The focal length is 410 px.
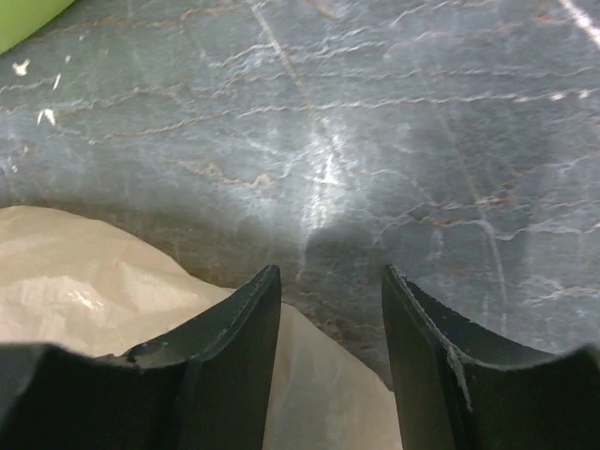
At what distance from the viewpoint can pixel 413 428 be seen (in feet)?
0.286

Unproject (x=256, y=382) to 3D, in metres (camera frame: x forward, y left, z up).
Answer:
(0.101, 0.011, -0.039)

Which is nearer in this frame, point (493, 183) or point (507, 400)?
point (507, 400)

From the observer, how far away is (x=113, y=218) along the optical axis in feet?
0.664

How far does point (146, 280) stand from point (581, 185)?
0.649ft

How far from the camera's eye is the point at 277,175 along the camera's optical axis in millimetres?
159

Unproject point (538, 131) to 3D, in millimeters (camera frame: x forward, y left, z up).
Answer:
(118, -74, 29)

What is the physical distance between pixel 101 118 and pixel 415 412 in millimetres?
177

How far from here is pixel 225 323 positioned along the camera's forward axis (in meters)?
0.091

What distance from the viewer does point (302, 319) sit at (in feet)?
0.556

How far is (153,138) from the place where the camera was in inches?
7.08

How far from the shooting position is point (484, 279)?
0.136m

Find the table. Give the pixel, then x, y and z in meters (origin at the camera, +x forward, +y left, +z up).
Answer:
(502,141), at (0.123, -0.064, 0.027)

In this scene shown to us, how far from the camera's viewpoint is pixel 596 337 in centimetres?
12.6

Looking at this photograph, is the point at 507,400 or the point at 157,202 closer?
the point at 507,400

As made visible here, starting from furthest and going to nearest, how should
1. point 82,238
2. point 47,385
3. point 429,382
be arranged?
point 82,238 > point 429,382 > point 47,385

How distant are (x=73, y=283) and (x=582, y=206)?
228 mm

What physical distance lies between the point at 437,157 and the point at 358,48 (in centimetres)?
4.5
